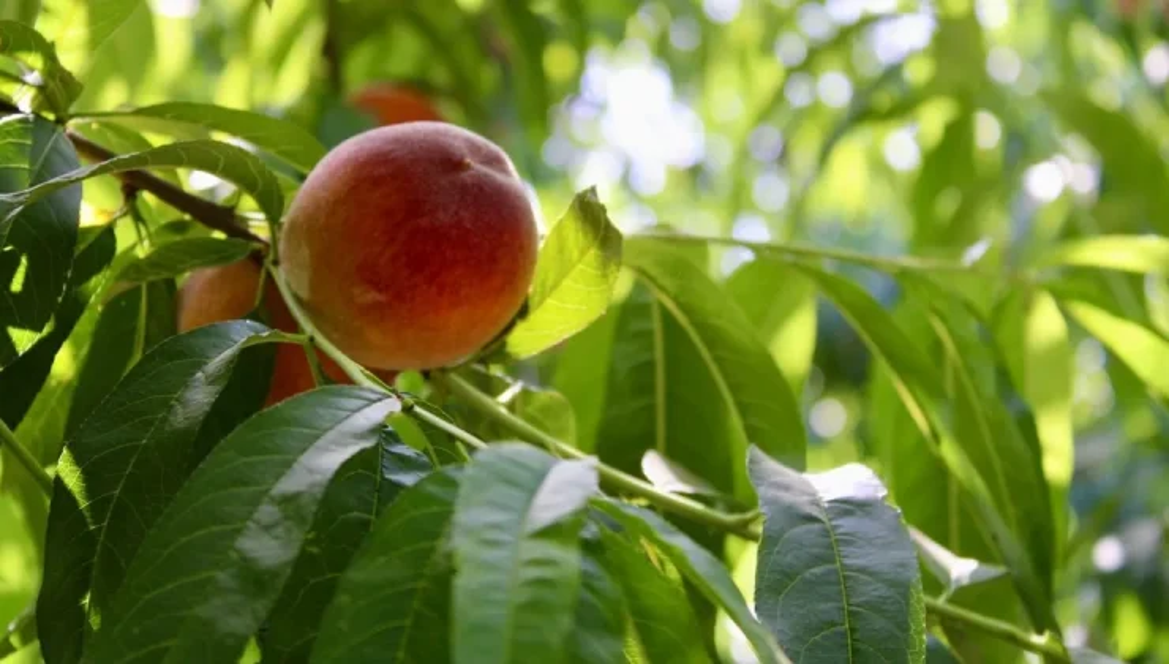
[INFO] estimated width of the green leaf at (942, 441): 1.4 inches.
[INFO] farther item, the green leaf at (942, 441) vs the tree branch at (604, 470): The green leaf.
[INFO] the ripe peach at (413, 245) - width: 2.5 inches.
